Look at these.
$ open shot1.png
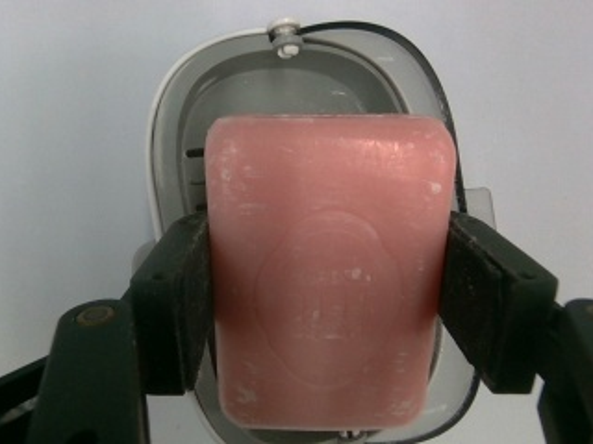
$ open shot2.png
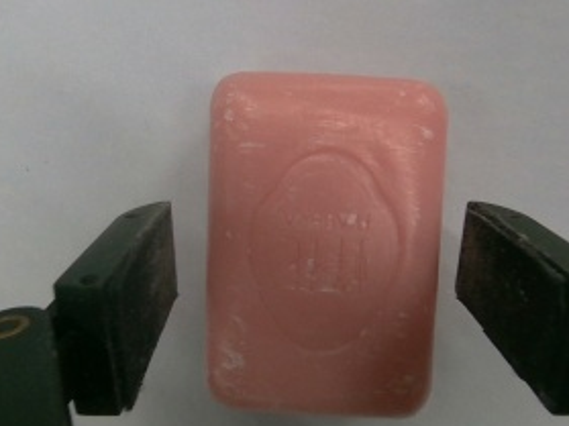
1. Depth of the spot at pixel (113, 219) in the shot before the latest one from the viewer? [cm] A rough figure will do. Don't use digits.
sixteen centimetres
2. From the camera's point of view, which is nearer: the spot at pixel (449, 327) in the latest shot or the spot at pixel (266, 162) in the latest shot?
the spot at pixel (266, 162) in the latest shot
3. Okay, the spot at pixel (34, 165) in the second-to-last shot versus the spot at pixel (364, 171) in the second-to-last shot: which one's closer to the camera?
the spot at pixel (364, 171) in the second-to-last shot
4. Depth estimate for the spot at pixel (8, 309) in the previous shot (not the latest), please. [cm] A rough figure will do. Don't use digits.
fifteen centimetres
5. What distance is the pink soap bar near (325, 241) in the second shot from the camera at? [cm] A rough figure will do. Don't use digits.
nine centimetres
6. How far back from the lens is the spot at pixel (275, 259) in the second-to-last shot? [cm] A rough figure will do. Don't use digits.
eight centimetres
